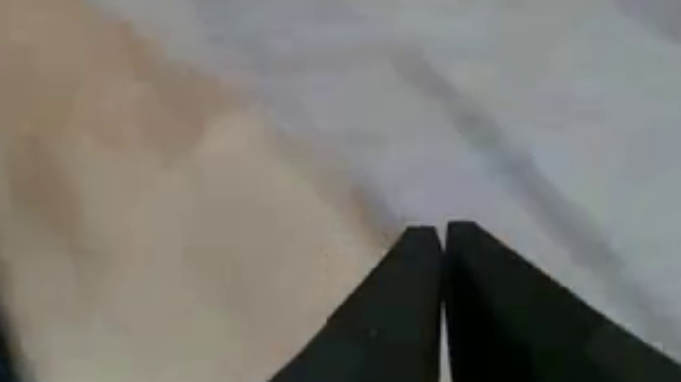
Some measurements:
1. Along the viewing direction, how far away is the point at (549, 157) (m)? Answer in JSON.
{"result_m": 0.184}
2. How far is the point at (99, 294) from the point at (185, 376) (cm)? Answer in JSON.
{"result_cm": 4.1}
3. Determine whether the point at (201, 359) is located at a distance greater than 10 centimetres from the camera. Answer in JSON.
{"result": true}
